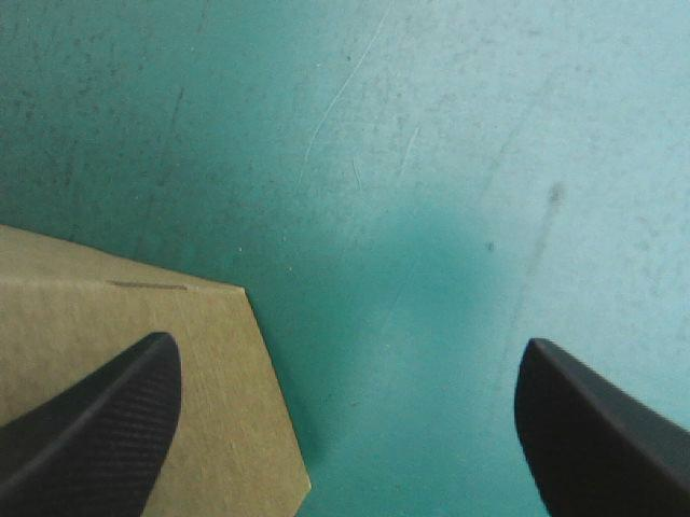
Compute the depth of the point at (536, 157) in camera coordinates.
~250 mm
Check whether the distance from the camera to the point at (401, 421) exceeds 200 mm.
yes
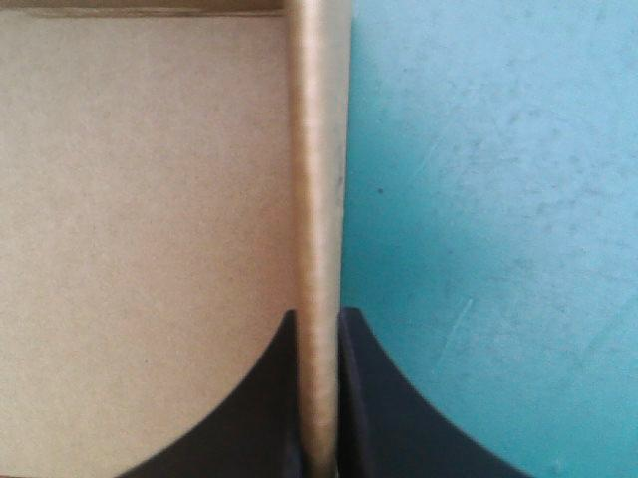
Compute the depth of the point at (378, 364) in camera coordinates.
~92 mm
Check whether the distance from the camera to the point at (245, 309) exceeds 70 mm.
yes
